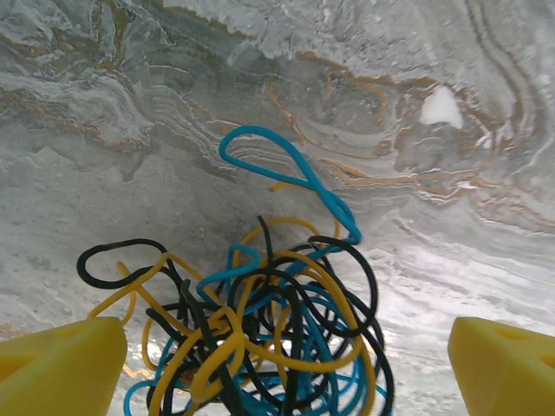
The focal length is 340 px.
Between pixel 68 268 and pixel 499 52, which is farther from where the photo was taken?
pixel 499 52

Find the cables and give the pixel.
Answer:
(268, 329)

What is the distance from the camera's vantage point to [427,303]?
0.520ft

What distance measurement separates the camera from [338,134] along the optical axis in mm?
141

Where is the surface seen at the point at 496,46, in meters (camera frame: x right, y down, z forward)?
(0.097, -0.073, 0.152)

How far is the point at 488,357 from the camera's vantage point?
7.7 centimetres

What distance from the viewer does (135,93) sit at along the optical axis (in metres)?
0.123

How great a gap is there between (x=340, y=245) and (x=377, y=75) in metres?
0.073

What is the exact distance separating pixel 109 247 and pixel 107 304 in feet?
0.069

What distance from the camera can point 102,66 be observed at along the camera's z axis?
0.120 metres

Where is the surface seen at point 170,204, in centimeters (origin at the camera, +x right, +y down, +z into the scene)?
(-4.2, -0.1, 13.0)

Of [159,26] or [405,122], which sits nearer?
[159,26]

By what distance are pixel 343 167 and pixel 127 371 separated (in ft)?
0.391

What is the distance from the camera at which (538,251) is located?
170 millimetres

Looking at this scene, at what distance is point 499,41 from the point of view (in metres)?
0.152

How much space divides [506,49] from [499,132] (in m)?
0.037

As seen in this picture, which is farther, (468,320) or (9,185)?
(9,185)

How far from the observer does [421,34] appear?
0.473 feet
